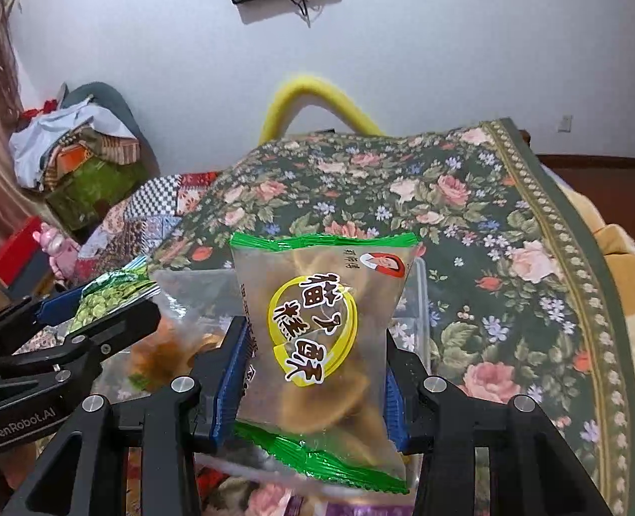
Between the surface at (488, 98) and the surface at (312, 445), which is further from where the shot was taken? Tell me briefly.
The surface at (488, 98) is further.
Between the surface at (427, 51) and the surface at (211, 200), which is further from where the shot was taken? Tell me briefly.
The surface at (427, 51) is further.
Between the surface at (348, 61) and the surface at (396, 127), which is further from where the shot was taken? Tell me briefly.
The surface at (396, 127) is further.
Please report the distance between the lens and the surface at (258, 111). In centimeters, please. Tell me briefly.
128.0 centimetres, roughly.
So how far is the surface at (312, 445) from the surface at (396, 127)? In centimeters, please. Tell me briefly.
They're about 138.9 centimetres apart.
